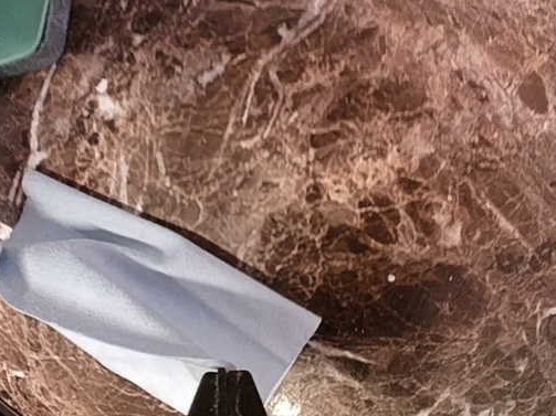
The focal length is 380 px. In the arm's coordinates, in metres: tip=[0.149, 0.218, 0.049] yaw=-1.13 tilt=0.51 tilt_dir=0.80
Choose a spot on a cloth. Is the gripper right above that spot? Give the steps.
Cloth: at (160, 310)
Spot straight below the gripper: (247, 338)
Gap right in the picture ≈ -0.033 m
Gap up in the picture ≈ 0.010 m
Picture right, in the arm's axes = (cos(yaw), sin(yaw)) = (cos(-1.13), sin(-1.13)) = (0.427, -0.904)
Picture up, in the arm's axes = (-sin(yaw), cos(yaw)) = (0.904, 0.427)
Move = gap right × picture right + gap up × picture up = -0.033 × (0.427, -0.904) + 0.010 × (0.904, 0.427) = (-0.005, 0.034) m
Goal = tip + move = (0.149, 0.218) + (-0.005, 0.034) = (0.144, 0.252) m
Distance to move = √((-0.005)² + 0.034²) = 0.034 m
Lined up (within 0.02 m)? 0.034 ≥ 0.02, so no
